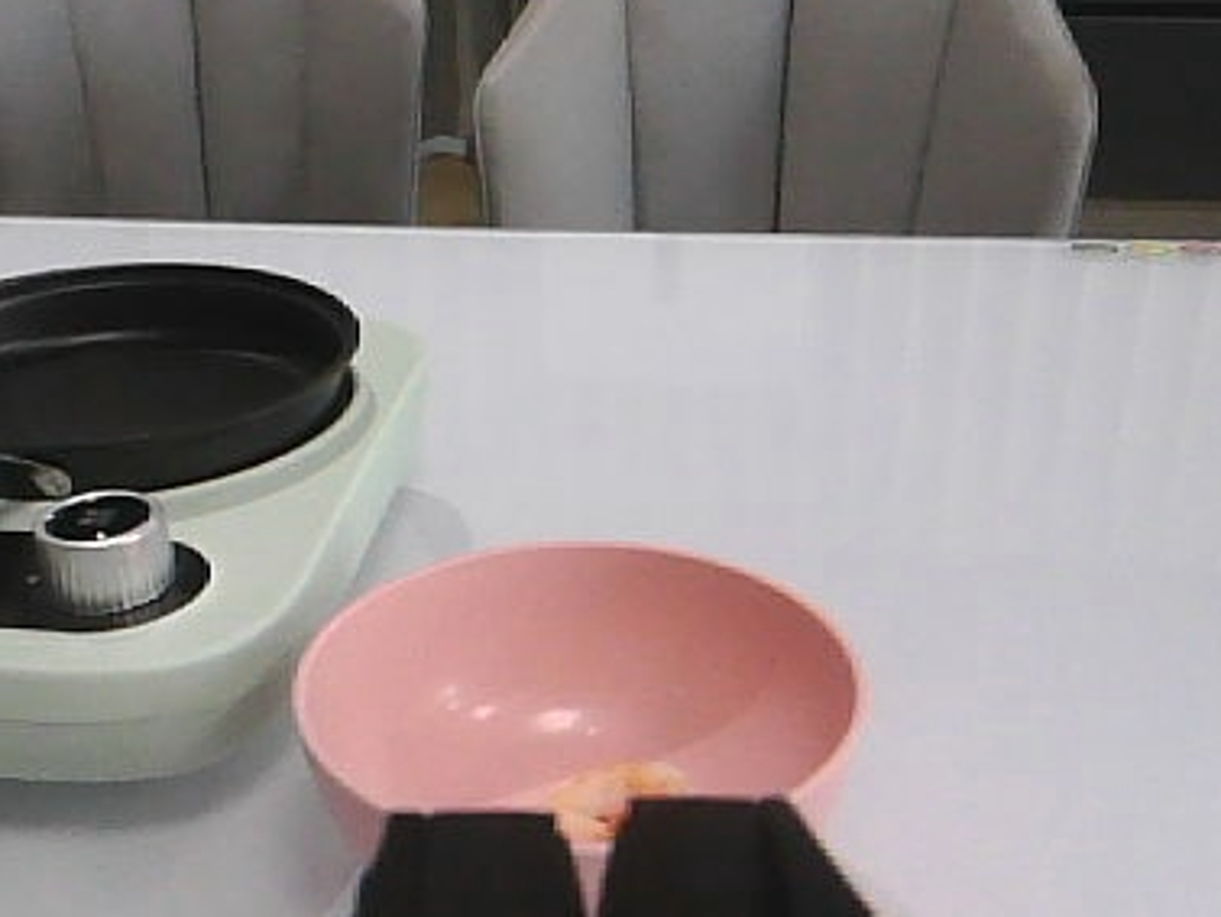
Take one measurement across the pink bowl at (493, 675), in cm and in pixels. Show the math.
Real size ≈ 13.1 cm
Edges: (295, 708), (861, 671)
Apparent size = √((861 - 295)² + (708 - 671)²) = 567 px
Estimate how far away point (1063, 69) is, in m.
1.175
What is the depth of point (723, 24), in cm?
131.1
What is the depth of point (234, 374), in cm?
55.6
